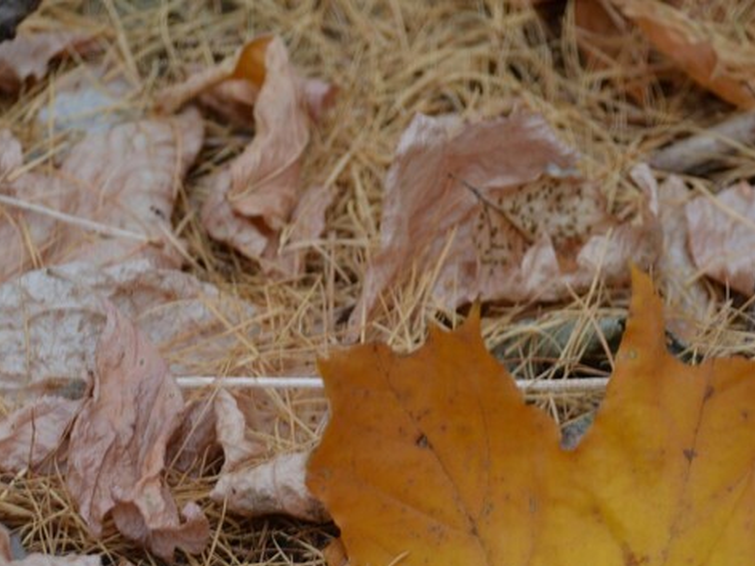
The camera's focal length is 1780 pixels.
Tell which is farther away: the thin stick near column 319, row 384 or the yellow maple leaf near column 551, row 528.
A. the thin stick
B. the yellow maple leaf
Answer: A.
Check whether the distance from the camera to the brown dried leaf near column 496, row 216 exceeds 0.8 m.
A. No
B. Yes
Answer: A.
